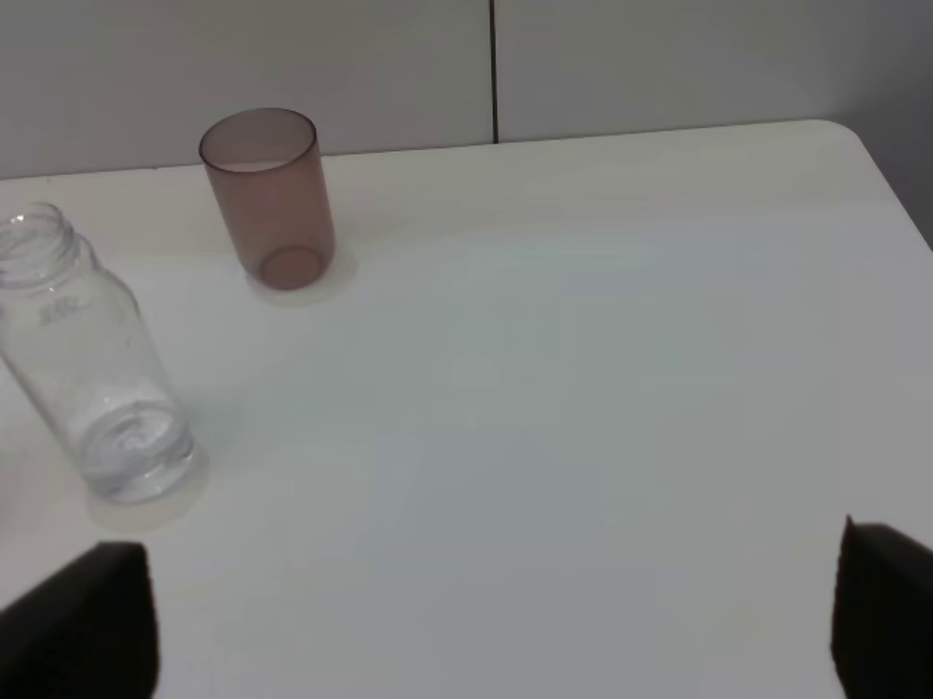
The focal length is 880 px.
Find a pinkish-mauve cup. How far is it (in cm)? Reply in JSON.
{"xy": [270, 197], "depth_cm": 53.4}
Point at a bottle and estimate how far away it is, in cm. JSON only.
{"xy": [92, 379], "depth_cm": 40.4}
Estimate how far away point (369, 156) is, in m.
0.707
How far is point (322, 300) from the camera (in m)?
0.579
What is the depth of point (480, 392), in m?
0.509
